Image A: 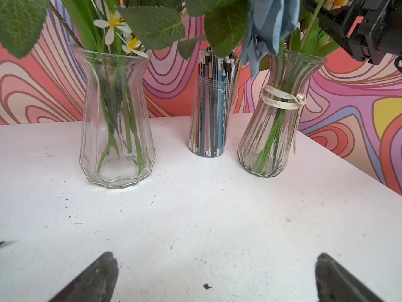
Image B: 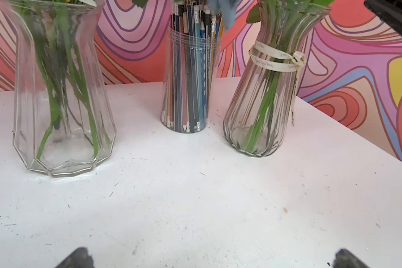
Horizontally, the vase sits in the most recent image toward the left.
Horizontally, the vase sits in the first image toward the right.
